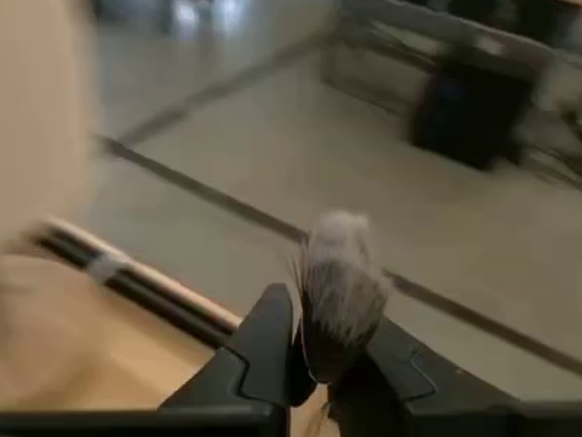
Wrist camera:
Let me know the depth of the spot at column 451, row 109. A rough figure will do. 247 centimetres.
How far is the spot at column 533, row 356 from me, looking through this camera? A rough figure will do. 164 centimetres.
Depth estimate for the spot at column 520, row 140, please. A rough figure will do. 277 centimetres.
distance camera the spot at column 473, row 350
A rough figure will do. 162 centimetres.
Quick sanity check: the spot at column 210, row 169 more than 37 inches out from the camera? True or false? True.
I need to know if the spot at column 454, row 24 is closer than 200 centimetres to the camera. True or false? False.
